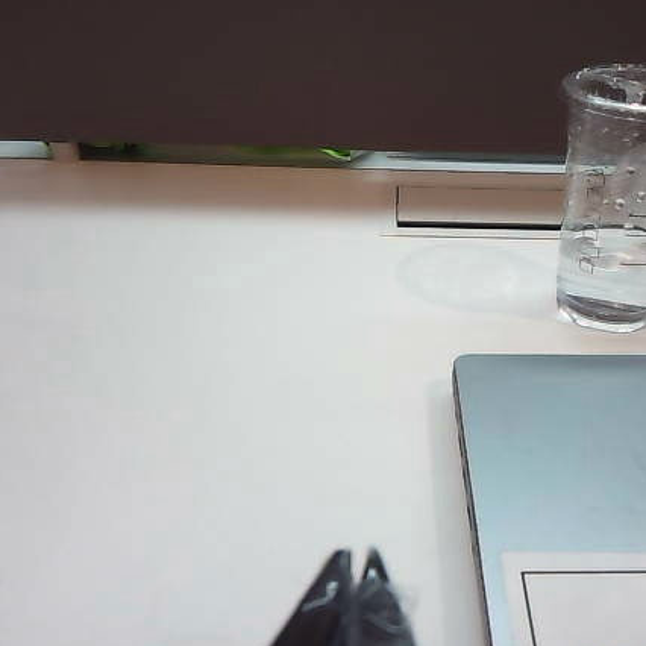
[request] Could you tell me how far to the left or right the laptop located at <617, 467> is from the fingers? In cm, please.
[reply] right by 9.3
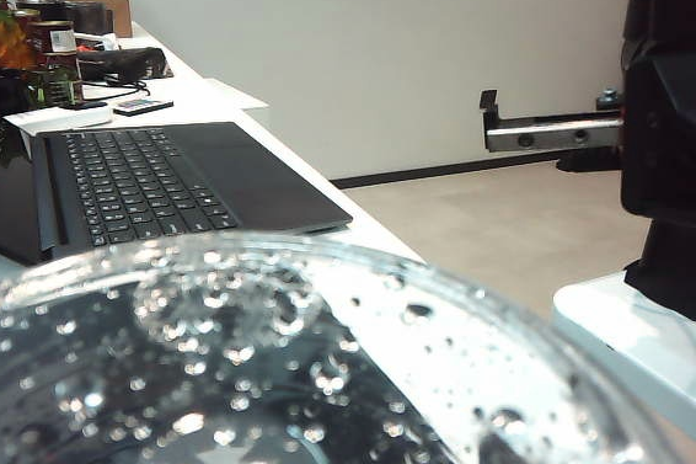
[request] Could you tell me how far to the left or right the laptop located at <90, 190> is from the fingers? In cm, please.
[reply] left by 18.0
